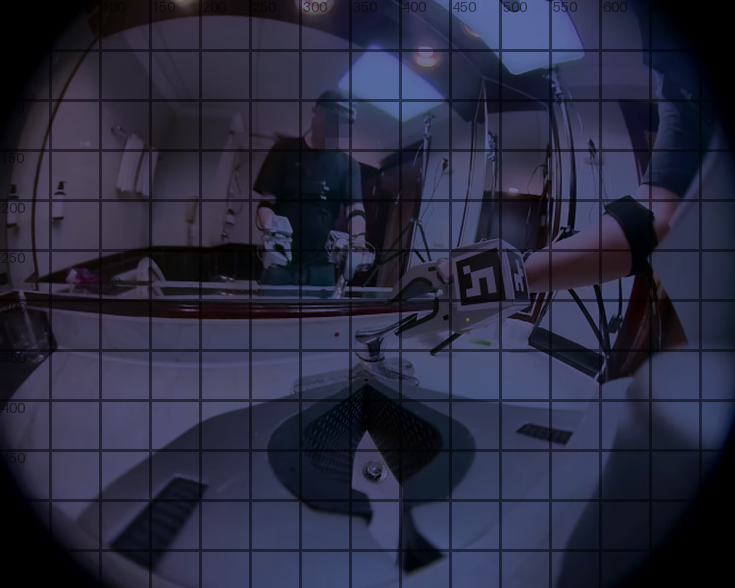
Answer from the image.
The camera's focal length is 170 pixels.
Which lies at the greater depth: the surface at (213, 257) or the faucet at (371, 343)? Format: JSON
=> {"answer": "surface at (213, 257)"}
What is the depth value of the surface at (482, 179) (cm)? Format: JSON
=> {"answer_cm": 75.0}
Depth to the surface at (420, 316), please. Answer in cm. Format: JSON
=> {"answer_cm": 49.7}
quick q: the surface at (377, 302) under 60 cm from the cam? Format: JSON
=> {"answer": true}
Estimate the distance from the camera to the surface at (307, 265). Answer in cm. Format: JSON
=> {"answer_cm": 87.7}
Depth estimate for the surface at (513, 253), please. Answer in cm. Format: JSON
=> {"answer_cm": 14.1}
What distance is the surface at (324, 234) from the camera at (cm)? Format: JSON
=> {"answer_cm": 86.5}
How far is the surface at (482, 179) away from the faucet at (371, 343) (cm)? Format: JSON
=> {"answer_cm": 106.7}
